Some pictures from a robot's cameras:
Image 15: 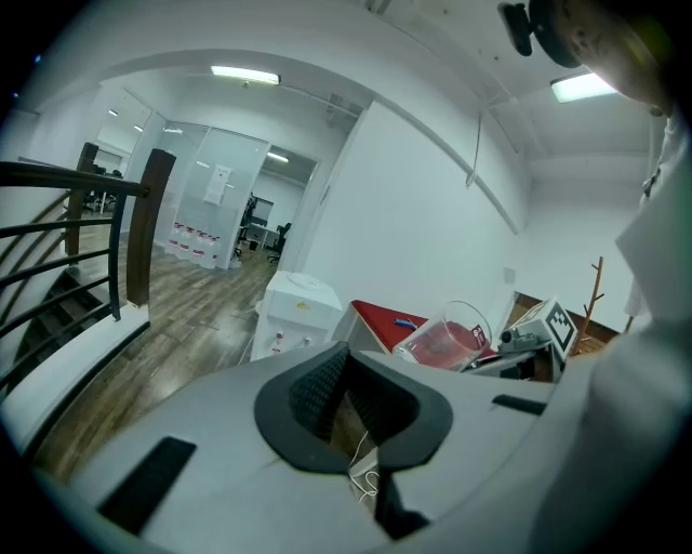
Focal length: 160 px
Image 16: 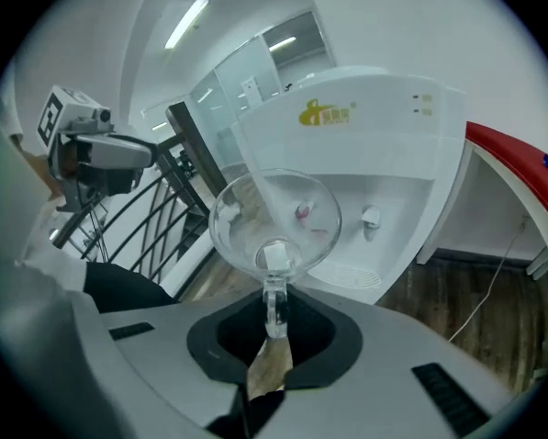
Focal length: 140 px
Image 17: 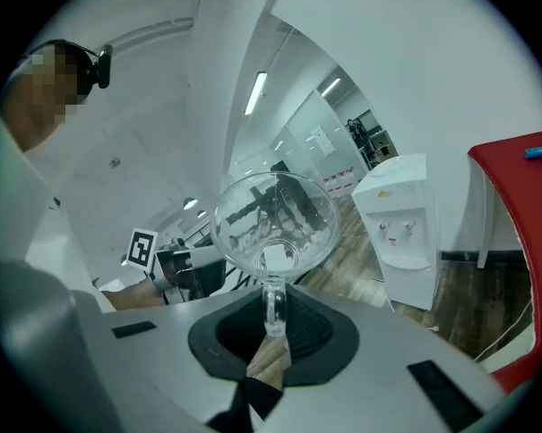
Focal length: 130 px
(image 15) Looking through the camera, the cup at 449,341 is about 0.14 m away.
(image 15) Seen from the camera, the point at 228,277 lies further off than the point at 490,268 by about 0.78 m.
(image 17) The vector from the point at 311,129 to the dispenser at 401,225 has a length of 3.28 m.
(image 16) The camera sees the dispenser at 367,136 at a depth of 0.11 m.
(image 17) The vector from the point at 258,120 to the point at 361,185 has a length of 4.05 m.
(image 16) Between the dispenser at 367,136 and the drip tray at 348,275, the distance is 0.32 m.
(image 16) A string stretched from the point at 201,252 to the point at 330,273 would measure 1.25 m.
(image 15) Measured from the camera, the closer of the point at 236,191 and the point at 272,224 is the point at 236,191.
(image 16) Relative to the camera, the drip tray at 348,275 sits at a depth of 0.32 m.
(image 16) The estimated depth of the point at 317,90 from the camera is 0.10 m.
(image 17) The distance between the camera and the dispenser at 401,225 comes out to 0.40 m.
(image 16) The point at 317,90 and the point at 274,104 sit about 0.05 m from each other.
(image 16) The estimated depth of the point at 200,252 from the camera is 1.25 m.
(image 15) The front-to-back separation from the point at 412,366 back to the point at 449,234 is 1.14 m.
